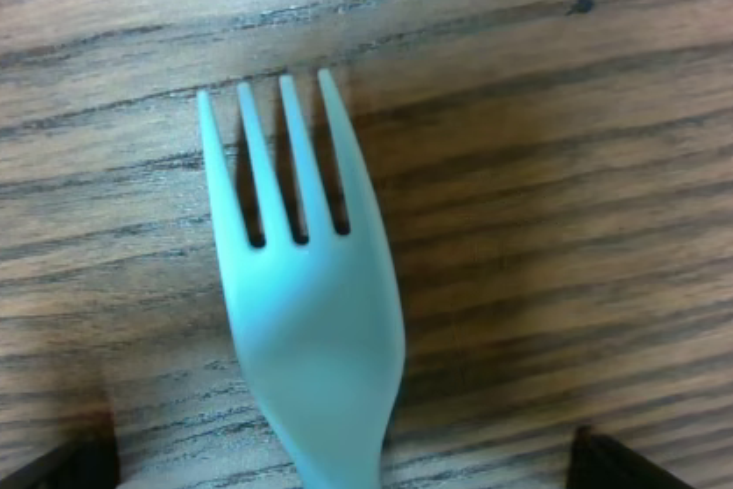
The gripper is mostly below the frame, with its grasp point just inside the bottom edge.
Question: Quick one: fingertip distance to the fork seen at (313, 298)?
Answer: 3.3 cm

